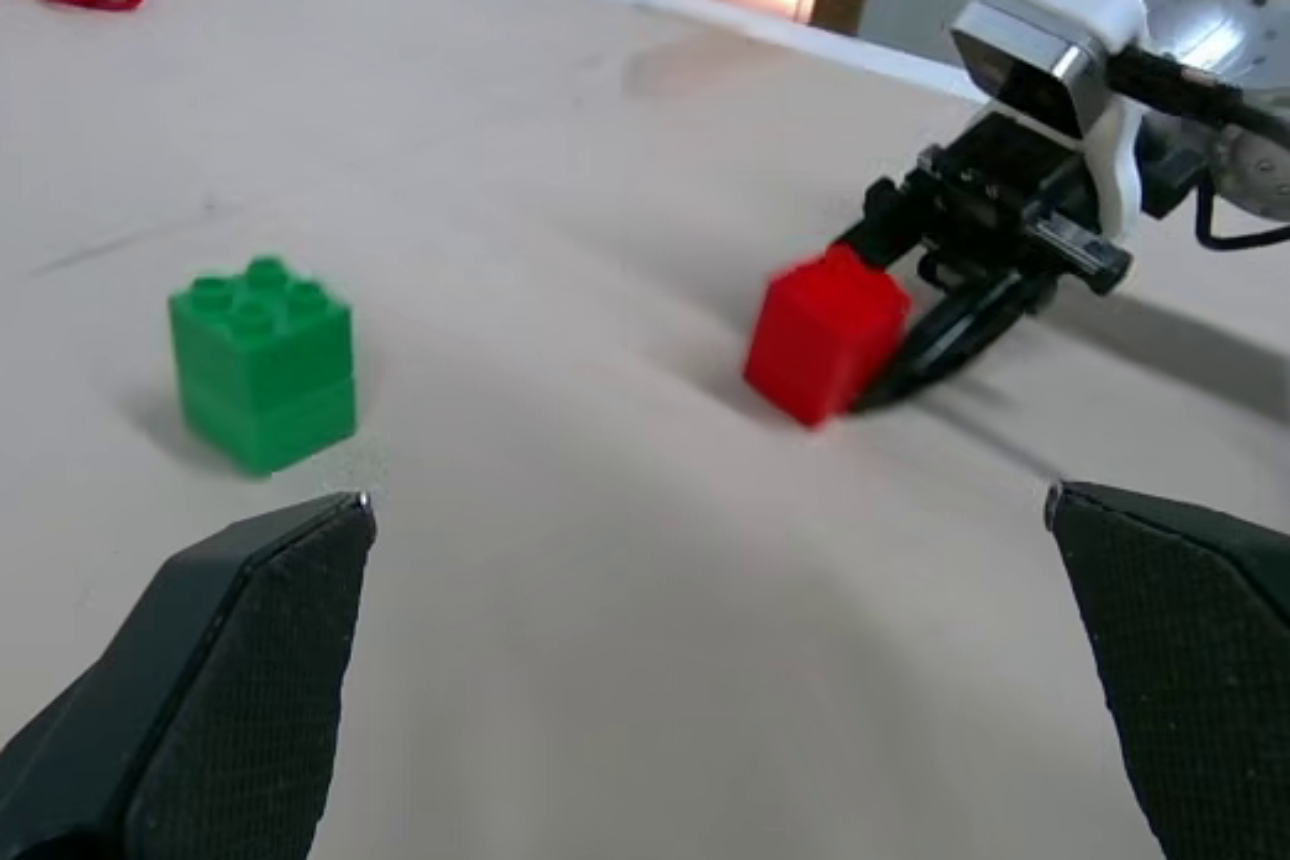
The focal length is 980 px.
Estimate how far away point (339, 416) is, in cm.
25.1
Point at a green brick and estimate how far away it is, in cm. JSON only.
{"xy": [263, 362], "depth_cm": 22.3}
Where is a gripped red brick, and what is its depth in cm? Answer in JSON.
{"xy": [826, 334], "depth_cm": 27.3}
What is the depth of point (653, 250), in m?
0.373
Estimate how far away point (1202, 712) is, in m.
0.076
